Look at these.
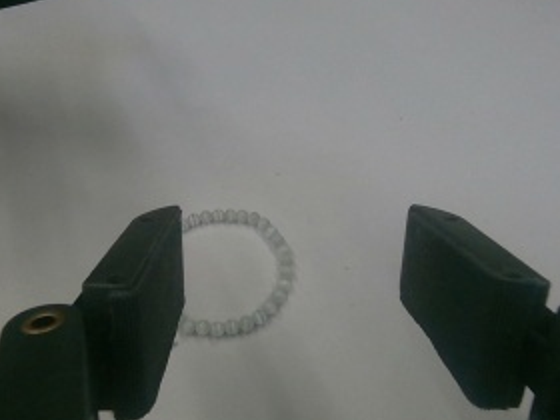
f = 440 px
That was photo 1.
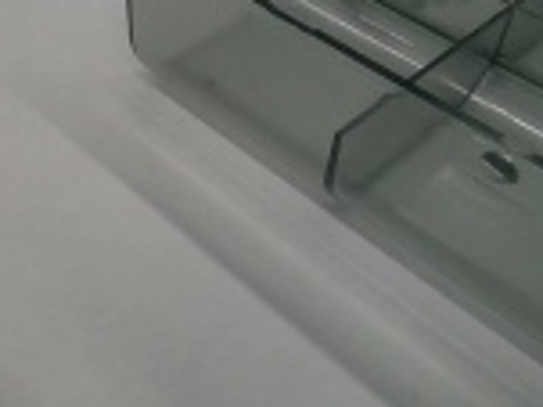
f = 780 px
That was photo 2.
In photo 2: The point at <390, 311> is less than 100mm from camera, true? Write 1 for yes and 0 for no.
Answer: 0
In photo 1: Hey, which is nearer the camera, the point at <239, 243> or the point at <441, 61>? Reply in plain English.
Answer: Should be the point at <239, 243>.
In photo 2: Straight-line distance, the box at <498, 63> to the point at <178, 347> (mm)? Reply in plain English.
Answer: Looks like 106mm.
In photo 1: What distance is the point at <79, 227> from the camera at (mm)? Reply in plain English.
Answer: Approximately 202mm.
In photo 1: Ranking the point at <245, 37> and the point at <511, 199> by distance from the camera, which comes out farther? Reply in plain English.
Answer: I think the point at <245, 37>.
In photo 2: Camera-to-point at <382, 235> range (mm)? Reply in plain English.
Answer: 167mm or so.
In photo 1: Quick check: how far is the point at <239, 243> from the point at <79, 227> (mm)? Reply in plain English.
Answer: Around 78mm.
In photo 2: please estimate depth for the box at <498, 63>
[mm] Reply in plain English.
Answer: I'd say 199mm.
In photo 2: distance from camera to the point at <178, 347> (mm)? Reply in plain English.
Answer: I'd say 148mm.
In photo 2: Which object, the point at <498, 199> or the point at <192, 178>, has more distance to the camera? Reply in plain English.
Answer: The point at <192, 178>, it's more distant.
